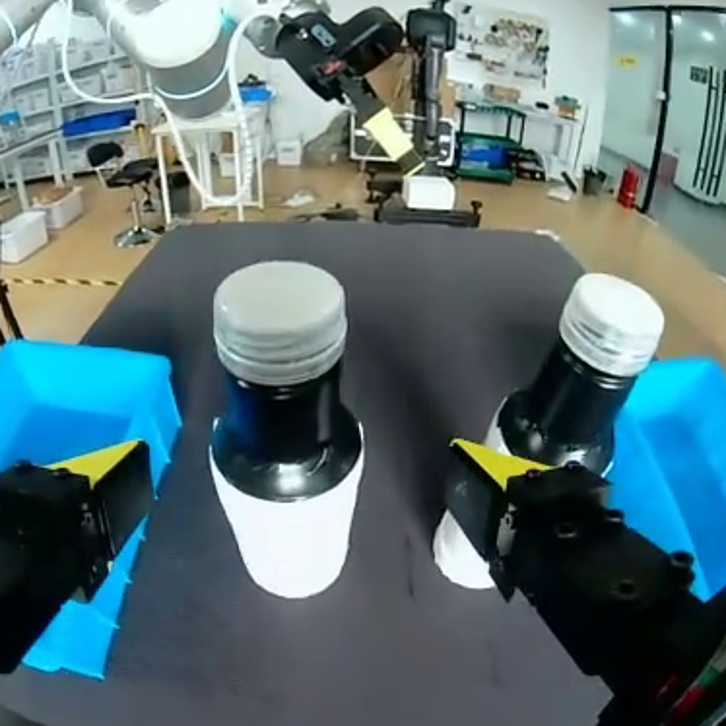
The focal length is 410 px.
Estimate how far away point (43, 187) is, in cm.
355.5
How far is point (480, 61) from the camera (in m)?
3.45
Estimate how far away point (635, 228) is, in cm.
274.4
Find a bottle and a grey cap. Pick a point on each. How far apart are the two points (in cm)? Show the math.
Bottle: at (286, 441), depth ≈ 12.7 cm
Grey cap: at (282, 321), depth ≈ 10.8 cm
Offset across the image ≈ 4.0 cm
Depth offset = 12.7 - 10.8 = 1.9 cm
Straight-line distance = √(offset across the image² + depth offset²) = √(4.0² + 1.9²) = 4.4 cm
